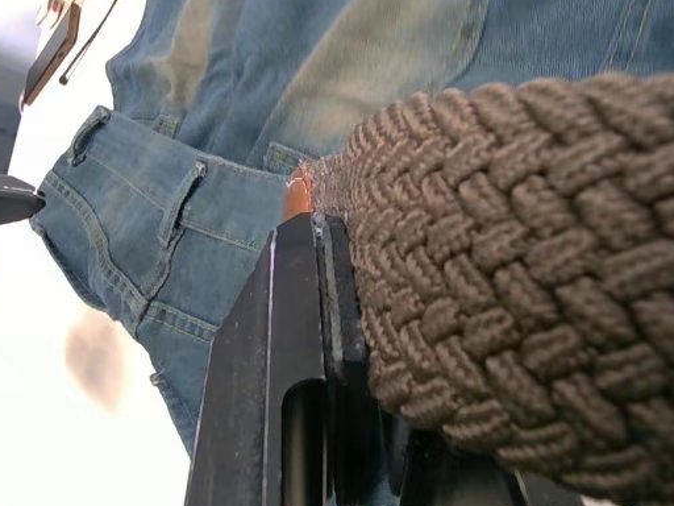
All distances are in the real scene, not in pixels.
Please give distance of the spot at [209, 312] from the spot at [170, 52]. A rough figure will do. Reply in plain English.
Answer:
Around 22 cm, point to point.
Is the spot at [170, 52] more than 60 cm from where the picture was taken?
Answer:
No
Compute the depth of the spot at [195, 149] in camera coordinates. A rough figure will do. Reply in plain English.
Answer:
Its depth is about 30 cm.
